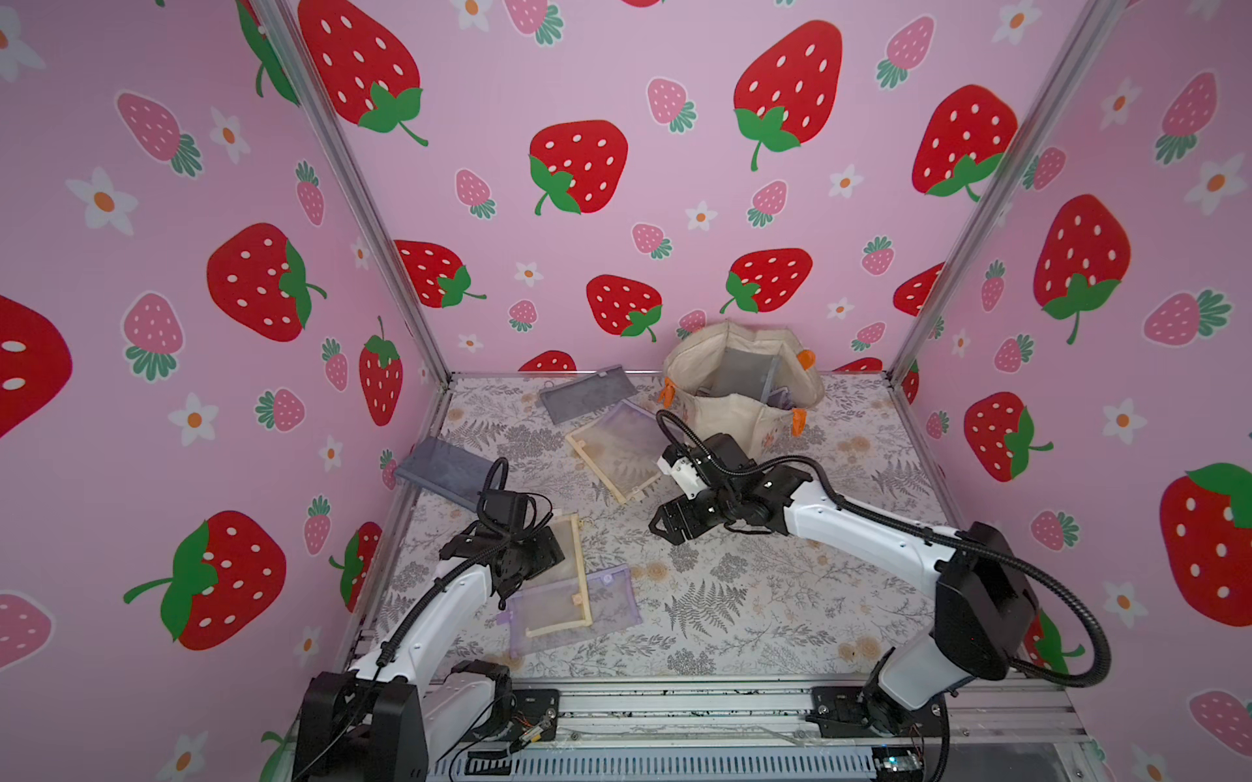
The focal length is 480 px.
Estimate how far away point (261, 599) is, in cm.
68.3
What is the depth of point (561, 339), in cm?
118.8
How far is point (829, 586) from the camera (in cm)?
89.1
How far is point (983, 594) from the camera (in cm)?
43.9
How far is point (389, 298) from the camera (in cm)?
104.7
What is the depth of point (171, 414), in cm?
55.5
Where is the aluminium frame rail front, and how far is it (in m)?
(584, 703), 0.779 m
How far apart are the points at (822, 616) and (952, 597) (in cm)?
46.6
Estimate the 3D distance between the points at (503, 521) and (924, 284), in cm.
102.9
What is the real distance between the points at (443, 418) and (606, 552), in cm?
54.2
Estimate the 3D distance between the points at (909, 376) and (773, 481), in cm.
82.9
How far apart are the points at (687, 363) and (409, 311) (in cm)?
64.0
